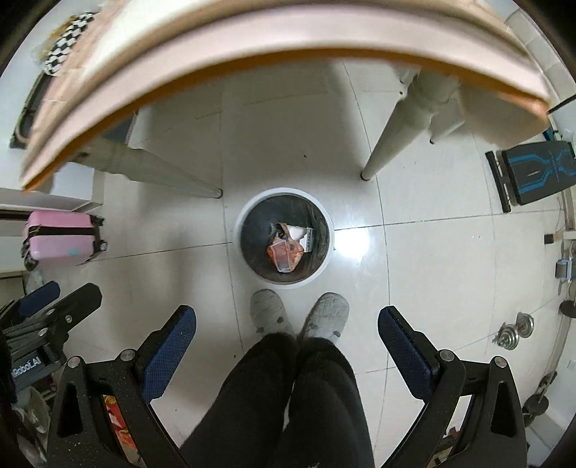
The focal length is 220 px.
[INFO] distance camera to the spot at column 262, row 99: 32.1 inches.
[INFO] distance between the spot at column 261, row 215 and the spot at column 217, row 372: 26.1 inches.
[INFO] distance from the spot at column 124, row 161 to the spot at column 376, row 382: 41.3 inches.
[INFO] the spot at column 261, row 215 z distance from camera: 24.2 inches.
[INFO] the spot at column 356, row 238 observed depth: 29.4 inches.
[INFO] estimated depth of the spot at column 217, row 372: 30.6 inches.
